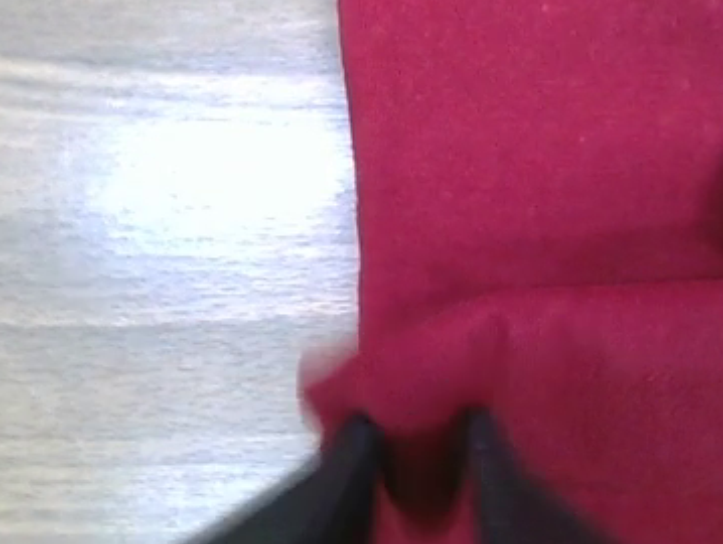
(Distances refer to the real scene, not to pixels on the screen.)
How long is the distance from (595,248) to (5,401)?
0.456ft

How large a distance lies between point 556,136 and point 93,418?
0.401ft

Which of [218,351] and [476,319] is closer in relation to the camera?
[476,319]

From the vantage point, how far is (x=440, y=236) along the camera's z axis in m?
0.166

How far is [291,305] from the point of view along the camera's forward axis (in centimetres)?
18.0

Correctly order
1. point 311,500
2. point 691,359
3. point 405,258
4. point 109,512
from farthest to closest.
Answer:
point 109,512, point 405,258, point 691,359, point 311,500

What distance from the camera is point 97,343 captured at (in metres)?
0.187

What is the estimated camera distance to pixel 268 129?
179 mm

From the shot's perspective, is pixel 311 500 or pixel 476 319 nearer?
pixel 311 500

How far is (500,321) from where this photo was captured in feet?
0.506

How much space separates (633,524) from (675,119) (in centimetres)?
8.4

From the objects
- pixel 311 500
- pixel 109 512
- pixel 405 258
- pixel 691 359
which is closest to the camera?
pixel 311 500

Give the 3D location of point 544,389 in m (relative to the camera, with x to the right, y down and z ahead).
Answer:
(0.036, 0.023, 0.153)

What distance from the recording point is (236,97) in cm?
17.9

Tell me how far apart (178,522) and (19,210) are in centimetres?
8.0

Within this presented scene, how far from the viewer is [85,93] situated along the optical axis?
184 millimetres

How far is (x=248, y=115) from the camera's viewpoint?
7.05 inches

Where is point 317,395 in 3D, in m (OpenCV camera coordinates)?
(-0.010, 0.028, 0.178)

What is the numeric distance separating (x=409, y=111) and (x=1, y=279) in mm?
101

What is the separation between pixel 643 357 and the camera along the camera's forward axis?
5.85 inches

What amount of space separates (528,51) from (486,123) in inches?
0.67

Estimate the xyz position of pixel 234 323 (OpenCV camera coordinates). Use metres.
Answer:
(-0.028, 0.012, 0.182)

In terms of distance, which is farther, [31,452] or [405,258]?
[31,452]
